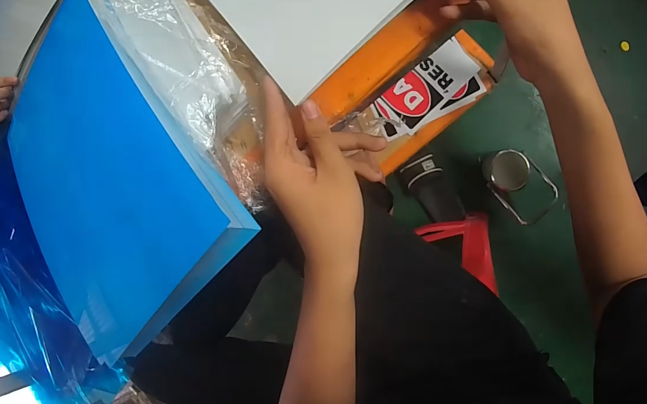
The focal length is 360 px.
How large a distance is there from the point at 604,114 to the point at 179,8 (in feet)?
1.287

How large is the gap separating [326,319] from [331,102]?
0.601ft

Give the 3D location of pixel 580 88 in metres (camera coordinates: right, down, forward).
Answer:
(0.178, -0.075, 0.192)

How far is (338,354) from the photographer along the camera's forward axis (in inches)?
12.04

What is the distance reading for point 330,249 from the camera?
10.76 inches

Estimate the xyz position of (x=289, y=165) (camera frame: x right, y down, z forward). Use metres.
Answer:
(-0.026, -0.027, 0.270)

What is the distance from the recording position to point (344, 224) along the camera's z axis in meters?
0.272

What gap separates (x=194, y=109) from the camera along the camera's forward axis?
264mm

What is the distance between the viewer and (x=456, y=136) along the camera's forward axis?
35.77 inches

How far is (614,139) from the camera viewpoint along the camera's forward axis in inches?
8.28

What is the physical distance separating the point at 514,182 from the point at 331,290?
62.1 centimetres

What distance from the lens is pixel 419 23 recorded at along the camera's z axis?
10.47 inches

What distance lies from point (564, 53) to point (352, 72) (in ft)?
0.574

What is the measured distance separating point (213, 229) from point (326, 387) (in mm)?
196

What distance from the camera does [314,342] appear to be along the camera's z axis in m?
0.301

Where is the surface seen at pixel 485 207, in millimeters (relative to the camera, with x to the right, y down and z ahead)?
(446, 21, 919)

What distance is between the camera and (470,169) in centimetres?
92.2
